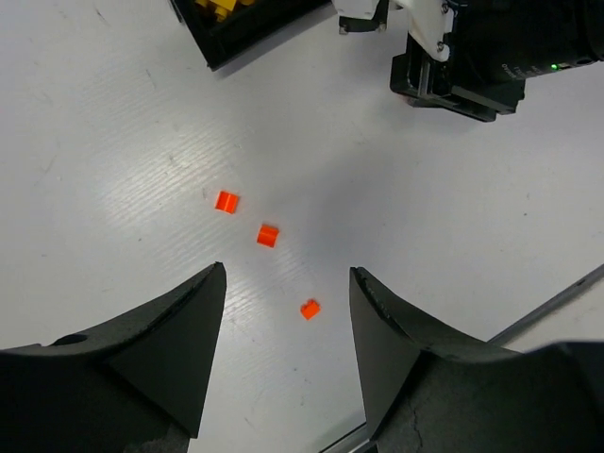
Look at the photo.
Question: Camera-to-pixel (x=431, y=35) range?
A. 10 cm
B. 73 cm
C. 38 cm
D. 20 cm
Answer: D

Question: If I drew a straight line from pixel (x=316, y=366) to pixel (x=595, y=163), how long would it be?
A. 54 cm
B. 34 cm
C. 134 cm
D. 85 cm
Answer: B

Question: Need to know the nearer one: pixel (x=595, y=163) or pixel (x=37, y=149).
A. pixel (x=37, y=149)
B. pixel (x=595, y=163)
Answer: A

